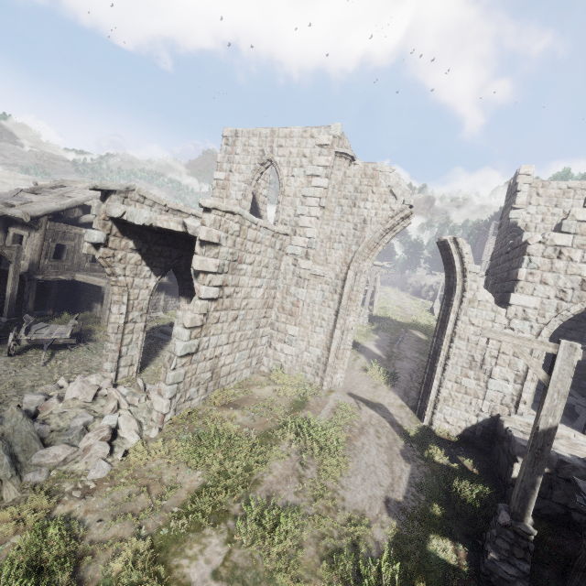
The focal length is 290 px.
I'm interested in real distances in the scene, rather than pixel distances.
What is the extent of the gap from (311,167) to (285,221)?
2.45 m

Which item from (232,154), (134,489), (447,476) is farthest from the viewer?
(232,154)

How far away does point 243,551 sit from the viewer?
5375mm

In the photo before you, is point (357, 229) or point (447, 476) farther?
point (357, 229)

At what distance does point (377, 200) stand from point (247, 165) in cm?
628

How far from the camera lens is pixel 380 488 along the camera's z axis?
7316mm

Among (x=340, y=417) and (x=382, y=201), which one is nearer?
(x=340, y=417)

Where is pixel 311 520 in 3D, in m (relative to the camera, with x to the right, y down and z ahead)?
(0.40, 4.80, 6.18)

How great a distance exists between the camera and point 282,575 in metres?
5.04

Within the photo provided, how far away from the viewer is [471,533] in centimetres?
660

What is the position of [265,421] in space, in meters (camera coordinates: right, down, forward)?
(-0.90, 4.16, 9.48)

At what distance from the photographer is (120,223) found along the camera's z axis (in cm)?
934

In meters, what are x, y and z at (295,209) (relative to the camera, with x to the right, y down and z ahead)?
(0.10, -3.59, 12.54)

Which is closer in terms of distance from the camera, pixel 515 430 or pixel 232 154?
pixel 515 430

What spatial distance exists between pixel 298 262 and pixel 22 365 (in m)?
11.2

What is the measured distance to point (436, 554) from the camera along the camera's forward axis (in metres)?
6.00

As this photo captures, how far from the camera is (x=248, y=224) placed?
32.8 ft

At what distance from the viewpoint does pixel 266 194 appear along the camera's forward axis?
17.9m

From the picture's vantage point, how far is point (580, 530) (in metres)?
7.15

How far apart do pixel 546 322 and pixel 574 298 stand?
1.03 m

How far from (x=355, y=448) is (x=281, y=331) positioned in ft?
18.0

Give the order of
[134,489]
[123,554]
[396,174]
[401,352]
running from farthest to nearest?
[401,352], [396,174], [134,489], [123,554]

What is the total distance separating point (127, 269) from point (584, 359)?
19300 mm
